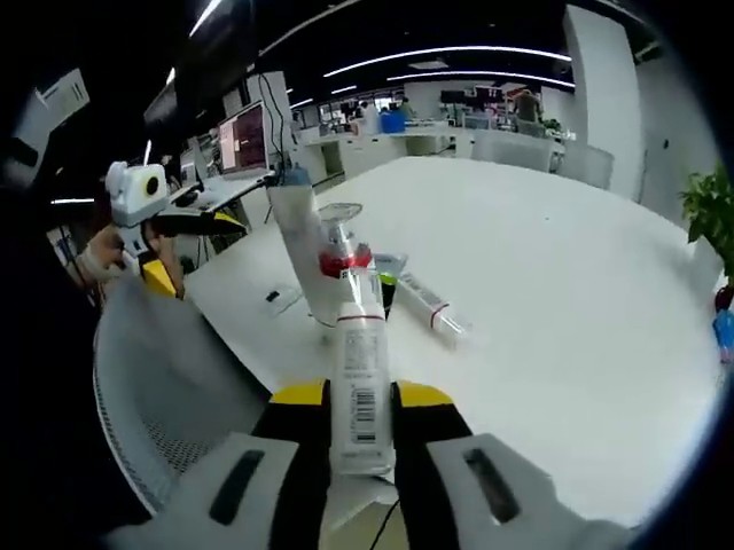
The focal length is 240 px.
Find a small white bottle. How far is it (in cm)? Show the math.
Pixel: (434, 312)
Edge pixels: (420, 321), (440, 298)
Span in the image = √((440 − 420)² + (321 − 298)²) = 30 px
Physical span ≈ 3.6 cm
Distance = focal length × physical span ÷ span in the image = 240 × 3.6 ÷ 30 = 28.8 cm
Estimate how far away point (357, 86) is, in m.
4.525
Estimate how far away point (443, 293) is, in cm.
32.1
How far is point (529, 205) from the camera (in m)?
0.507
